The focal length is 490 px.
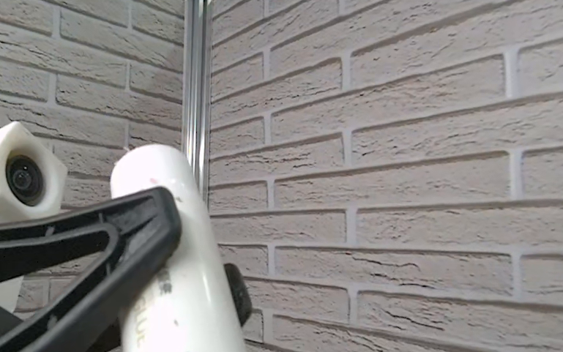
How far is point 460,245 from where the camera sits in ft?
1.946

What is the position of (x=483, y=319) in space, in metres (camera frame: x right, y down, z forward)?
(0.205, 0.144, 0.567)

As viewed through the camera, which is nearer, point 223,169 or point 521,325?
point 521,325

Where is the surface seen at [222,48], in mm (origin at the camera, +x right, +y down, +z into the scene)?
(-112, -211, 906)

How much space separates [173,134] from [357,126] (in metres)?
0.346

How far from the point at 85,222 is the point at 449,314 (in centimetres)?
54.5

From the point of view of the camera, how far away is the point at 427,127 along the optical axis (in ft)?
2.089

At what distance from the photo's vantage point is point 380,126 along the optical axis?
26.61 inches

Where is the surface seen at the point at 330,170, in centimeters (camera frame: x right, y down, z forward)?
(6.0, -0.5, 71.8)

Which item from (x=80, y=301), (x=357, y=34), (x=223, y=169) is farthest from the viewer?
(x=223, y=169)

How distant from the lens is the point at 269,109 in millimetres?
809

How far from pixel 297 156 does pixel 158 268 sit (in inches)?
26.17

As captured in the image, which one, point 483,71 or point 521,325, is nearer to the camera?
point 521,325

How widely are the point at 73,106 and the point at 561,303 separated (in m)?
0.659

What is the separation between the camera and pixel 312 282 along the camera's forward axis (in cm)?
71.6

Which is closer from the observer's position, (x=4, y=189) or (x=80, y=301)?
(x=80, y=301)

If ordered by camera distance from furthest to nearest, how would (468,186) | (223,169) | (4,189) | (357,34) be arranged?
(223,169)
(357,34)
(468,186)
(4,189)

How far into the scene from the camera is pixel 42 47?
0.710 m

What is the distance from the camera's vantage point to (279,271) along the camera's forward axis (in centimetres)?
75.9

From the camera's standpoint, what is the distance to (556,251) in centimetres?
53.7

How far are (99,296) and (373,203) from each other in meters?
0.595

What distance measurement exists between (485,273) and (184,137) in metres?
0.530

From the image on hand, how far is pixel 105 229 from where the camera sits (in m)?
0.106
